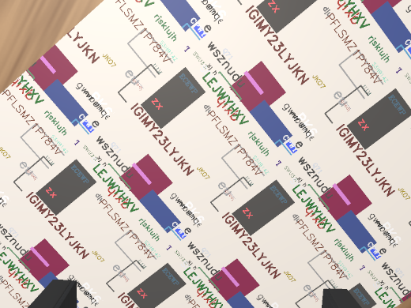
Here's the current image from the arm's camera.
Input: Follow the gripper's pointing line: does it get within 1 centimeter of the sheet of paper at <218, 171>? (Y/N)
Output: N
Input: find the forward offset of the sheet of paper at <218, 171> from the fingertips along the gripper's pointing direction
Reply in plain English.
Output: For the fingertips to be even with the sheet of paper at <218, 171>, the arm must advance 8.1 centimeters.
